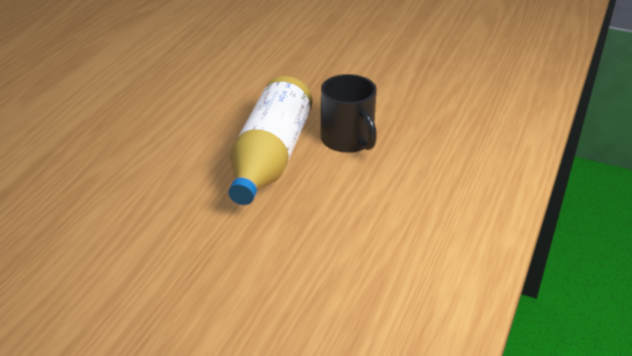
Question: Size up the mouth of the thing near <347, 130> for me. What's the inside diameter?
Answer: around 6.3 cm

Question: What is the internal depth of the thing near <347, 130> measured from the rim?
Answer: around 6.7 cm

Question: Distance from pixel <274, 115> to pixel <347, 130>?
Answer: around 9.6 cm

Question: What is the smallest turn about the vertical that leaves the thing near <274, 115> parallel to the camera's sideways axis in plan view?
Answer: around 77°

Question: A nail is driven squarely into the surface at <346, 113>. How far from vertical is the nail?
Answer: around 90°

